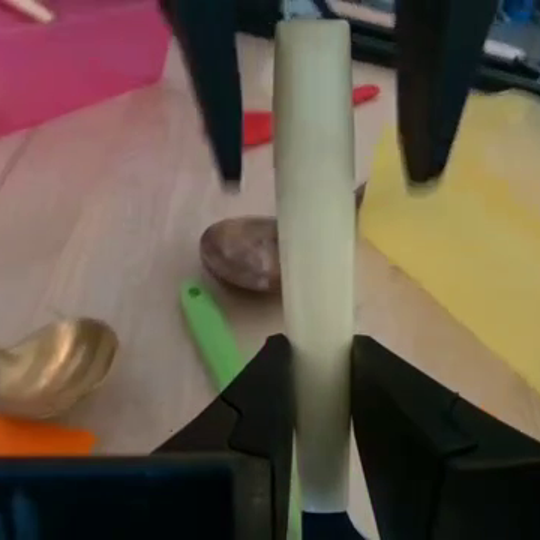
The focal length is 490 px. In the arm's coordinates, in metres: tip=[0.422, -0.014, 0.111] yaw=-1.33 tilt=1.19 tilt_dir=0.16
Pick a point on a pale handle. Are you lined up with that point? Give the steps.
Pale handle: at (314, 225)
Where the gripper would land if lowered vertically: (318, 355)
Offset right in the picture ≈ -0.007 m
Offset up in the picture ≈ 0.015 m
Picture right, in the arm's axes = (cos(yaw), sin(yaw)) = (cos(-1.33), sin(-1.33)) = (0.238, -0.971)
Picture up, in the arm's axes = (-sin(yaw), cos(yaw)) = (0.971, 0.238)
Move = offset right × picture right + offset up × picture up = -0.007 × (0.238, -0.971) + 0.015 × (0.971, 0.238) = (0.013, 0.010) m
New position = tip + move = (0.422, -0.014) + (0.013, 0.010) = (0.435, -0.004) m
Length of the move = √(0.013² + 0.010²) = 0.016 m
Lined up (within 0.02 m)? 0.016 < 0.02, so yes
